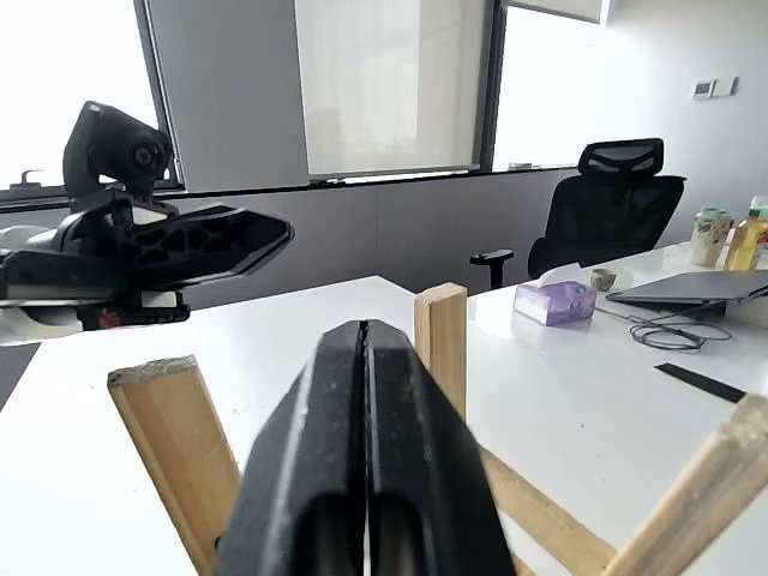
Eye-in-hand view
[request] Would taping a card over the left half of the image leave the purple tissue box near (x=553, y=305) mostly uncovered?
[reply] yes
[request] To move the black strip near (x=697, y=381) toward the middle of the image, do I slide it right or left?
[reply] left
